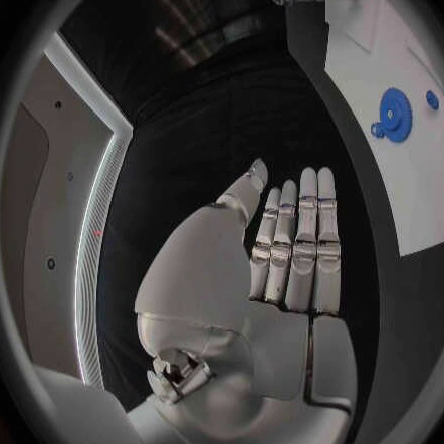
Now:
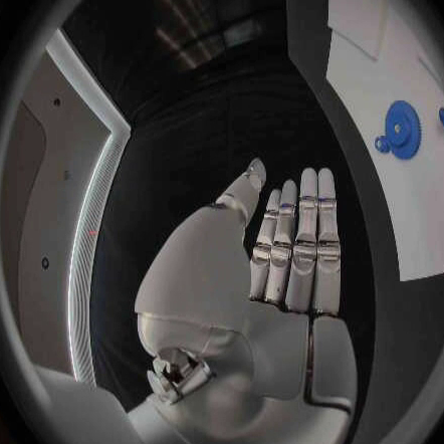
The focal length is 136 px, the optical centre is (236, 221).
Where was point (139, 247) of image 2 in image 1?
[144, 244]
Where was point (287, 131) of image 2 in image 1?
[288, 124]
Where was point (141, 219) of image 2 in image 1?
[145, 217]
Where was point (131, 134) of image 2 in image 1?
[133, 133]
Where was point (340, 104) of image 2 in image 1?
[338, 95]
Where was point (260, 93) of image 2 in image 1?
[260, 89]
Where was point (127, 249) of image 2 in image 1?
[132, 247]
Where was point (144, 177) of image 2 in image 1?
[147, 175]
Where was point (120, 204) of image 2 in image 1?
[123, 203]
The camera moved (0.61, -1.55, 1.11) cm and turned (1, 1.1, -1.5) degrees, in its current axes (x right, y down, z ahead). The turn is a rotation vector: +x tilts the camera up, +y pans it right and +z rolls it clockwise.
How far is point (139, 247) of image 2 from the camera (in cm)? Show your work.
Match in image 1: (144, 244)
Lens distortion: too large to triangulate
Depth by eye ≈ 73.1 cm
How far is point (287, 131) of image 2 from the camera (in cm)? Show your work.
Match in image 1: (288, 124)
Lens distortion: too large to triangulate
Depth by eye ≈ 63.7 cm
